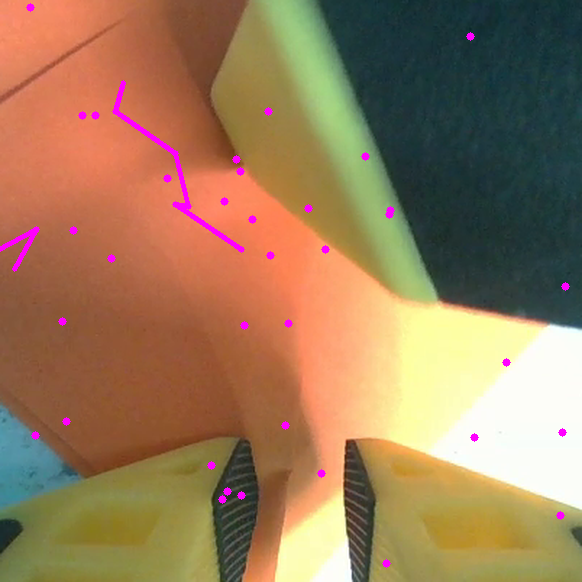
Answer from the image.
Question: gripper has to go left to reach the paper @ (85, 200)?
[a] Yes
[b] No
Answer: [a] Yes

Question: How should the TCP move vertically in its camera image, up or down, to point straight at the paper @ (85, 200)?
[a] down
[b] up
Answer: [b] up

